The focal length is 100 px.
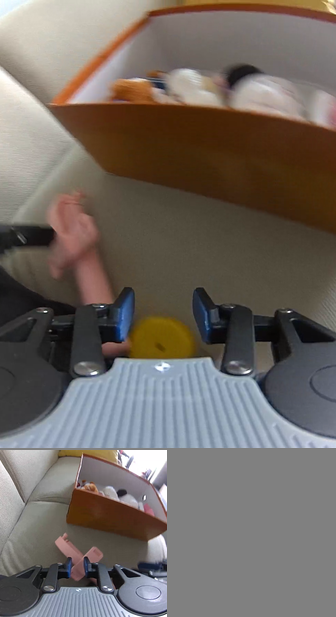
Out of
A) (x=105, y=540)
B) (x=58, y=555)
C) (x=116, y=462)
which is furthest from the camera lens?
(x=116, y=462)

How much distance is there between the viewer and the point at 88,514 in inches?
8.65

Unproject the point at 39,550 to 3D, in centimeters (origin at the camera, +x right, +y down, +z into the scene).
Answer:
(-9.5, 3.7, 19.9)

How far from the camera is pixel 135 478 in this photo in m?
0.316

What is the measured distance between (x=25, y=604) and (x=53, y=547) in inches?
6.94

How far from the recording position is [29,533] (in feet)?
0.694

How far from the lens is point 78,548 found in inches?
8.95

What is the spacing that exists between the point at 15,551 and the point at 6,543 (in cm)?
3.7

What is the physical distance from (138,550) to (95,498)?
0.697 feet

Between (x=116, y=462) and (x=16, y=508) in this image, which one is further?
(x=116, y=462)

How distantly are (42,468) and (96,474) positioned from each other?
253 mm

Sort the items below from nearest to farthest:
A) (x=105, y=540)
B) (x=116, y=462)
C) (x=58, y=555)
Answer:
1. (x=58, y=555)
2. (x=105, y=540)
3. (x=116, y=462)

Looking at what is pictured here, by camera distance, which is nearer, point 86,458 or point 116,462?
point 86,458

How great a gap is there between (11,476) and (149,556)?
50.5cm

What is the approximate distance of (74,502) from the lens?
19.1 centimetres

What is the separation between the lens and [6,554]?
0.568ft

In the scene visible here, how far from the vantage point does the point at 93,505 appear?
0.196 m

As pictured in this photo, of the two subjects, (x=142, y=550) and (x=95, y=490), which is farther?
(x=142, y=550)

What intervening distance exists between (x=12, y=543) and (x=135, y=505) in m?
0.341

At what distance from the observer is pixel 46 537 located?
0.219m

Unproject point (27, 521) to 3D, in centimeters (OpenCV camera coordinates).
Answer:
(-14.2, -3.2, 22.6)

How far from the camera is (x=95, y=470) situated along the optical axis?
1.036ft

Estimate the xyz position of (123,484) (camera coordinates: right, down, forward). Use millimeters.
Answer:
(168, -203, 357)
